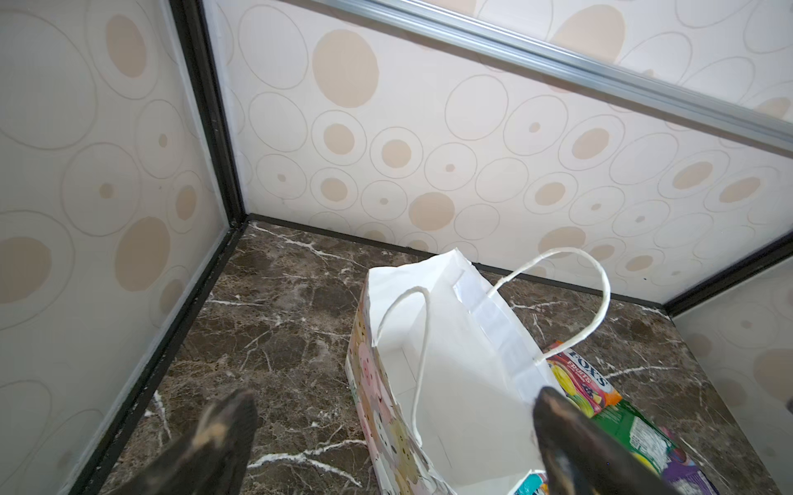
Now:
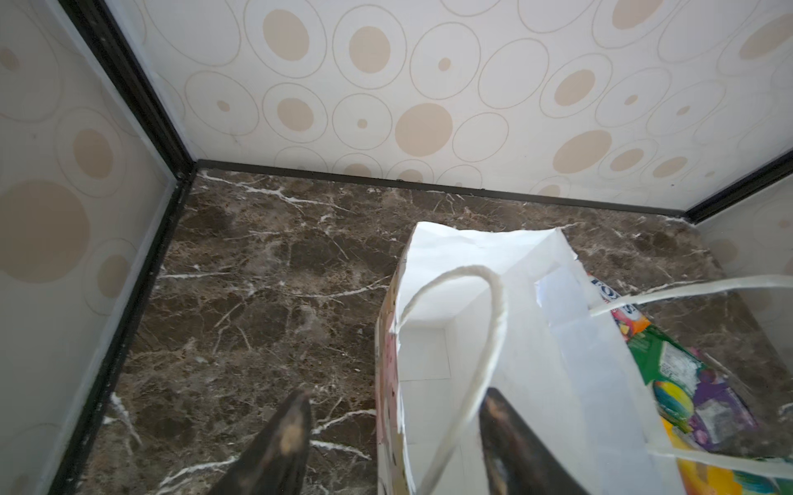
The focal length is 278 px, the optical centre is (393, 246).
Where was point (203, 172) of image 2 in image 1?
[254, 223]
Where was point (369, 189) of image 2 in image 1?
[383, 252]
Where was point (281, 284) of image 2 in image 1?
[303, 319]
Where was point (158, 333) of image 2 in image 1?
[199, 347]
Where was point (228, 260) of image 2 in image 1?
[263, 294]
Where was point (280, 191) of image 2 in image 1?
[311, 245]
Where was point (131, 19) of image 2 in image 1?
[237, 119]
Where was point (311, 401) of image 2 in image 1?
[314, 424]
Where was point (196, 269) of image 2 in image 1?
[237, 298]
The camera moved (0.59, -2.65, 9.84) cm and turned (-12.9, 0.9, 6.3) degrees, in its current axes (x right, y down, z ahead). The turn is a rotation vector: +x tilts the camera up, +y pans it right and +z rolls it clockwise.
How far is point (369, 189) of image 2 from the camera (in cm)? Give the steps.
Same point in image 1: (383, 252)
Lens distortion: small
With the camera's turn undone = (383, 252) rotated by (12.9, -0.9, -6.3) degrees = (376, 190)
Shift in x = 376 − 369 = 7 px, too small to triangulate
Estimated depth ≈ 54.4 cm
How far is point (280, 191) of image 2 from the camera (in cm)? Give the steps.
Same point in image 1: (311, 245)
Lens distortion: small
With the camera's turn undone = (311, 245) rotated by (12.9, -0.9, -6.3) degrees = (301, 191)
Shift in x = 301 − 280 = 21 px
Pixels from centre = 301 − 393 = -92 px
Depth = (focal length × move right − pixels from centre × move ahead) / shift = (278 × 0.59 − (-92) × 9.84) / 21 = (164.02 − (-905.28)) / 21 = 1069.3 / 21 = 50.9 cm
